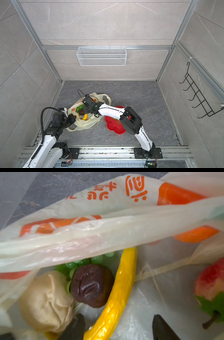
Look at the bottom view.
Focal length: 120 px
How much must you move, and which ways, to put your fingers on the strawberry at (220,278)?
right 10.1 centimetres; up 1.1 centimetres; forward 3.1 centimetres

Give me the depth of the dark brown ball at (91,285).
about 14.8 centimetres

What advance is still needed to bring the fingertips level with the yellow banana at (121,285)?
about 5.6 centimetres

